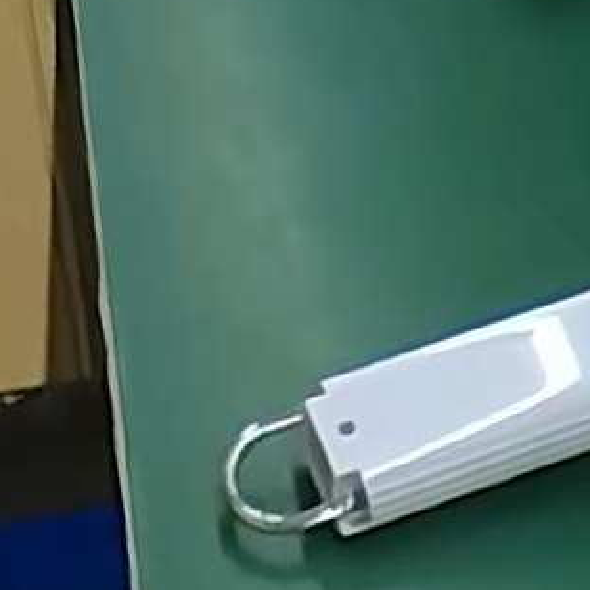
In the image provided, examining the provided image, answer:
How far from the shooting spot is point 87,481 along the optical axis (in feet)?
2.87

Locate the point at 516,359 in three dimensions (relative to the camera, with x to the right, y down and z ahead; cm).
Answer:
(5.9, 1.7, 37.8)

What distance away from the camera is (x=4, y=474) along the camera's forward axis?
0.85 m

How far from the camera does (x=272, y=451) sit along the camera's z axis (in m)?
0.39

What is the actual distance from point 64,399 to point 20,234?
10.7 centimetres

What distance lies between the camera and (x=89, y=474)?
0.86 meters

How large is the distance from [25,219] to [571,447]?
0.41 meters

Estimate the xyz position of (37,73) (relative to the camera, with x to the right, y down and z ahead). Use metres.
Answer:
(-0.111, -0.096, 0.636)

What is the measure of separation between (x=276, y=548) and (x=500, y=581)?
62 mm

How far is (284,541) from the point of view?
14.66 inches

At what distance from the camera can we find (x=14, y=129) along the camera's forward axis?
67.2 centimetres

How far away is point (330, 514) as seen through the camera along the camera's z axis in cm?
36.5

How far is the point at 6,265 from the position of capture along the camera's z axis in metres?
0.75

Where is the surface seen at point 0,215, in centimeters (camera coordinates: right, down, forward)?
(-14.5, -3.9, 72.3)

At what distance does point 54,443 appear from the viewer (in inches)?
32.78
